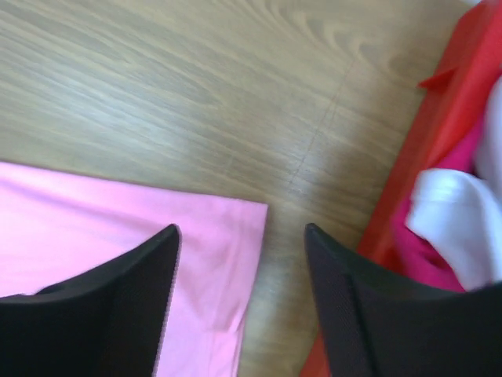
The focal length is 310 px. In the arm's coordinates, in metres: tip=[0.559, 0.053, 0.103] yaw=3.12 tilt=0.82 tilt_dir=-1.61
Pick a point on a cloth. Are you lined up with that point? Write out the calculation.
Cloth: at (67, 223)
Spot straight below the gripper: (242, 212)
Gap right in the picture ≈ -0.128 m
Gap up in the picture ≈ -0.007 m
Picture right, in the arm's axes = (cos(yaw), sin(yaw)) = (cos(3.12), sin(3.12)) = (-1.000, 0.022)
Picture up, in the arm's axes = (-sin(yaw), cos(yaw)) = (-0.022, -1.000)
Move = gap right · picture right + gap up · picture up = -0.128 · (-1.000, 0.022) + (-0.007) · (-0.022, -1.000) = (0.128, 0.004) m
New position = tip + move = (0.559, 0.053) + (0.128, 0.004) = (0.687, 0.057) m
Length of the move = √(0.128² + 0.004²) = 0.128 m
Lined up (within 0.02 m)? 0.128 ≥ 0.02, so no
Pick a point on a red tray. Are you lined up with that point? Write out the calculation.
Red tray: at (467, 70)
Spot straight below the gripper: (242, 212)
Gap right in the picture ≈ 0.105 m
Gap up in the picture ≈ 0.074 m
Picture right, in the arm's axes = (cos(yaw), sin(yaw)) = (cos(3.12), sin(3.12)) = (-1.000, 0.022)
Picture up, in the arm's axes = (-sin(yaw), cos(yaw)) = (-0.022, -1.000)
Move = gap right · picture right + gap up · picture up = 0.105 · (-1.000, 0.022) + 0.074 · (-0.022, -1.000) = (-0.107, -0.072) m
New position = tip + move = (0.559, 0.053) + (-0.107, -0.072) = (0.452, -0.019) m
Length of the move = √((-0.107)² + (-0.072)²) = 0.129 m
Lined up (within 0.02 m)? 0.129 ≥ 0.02, so no
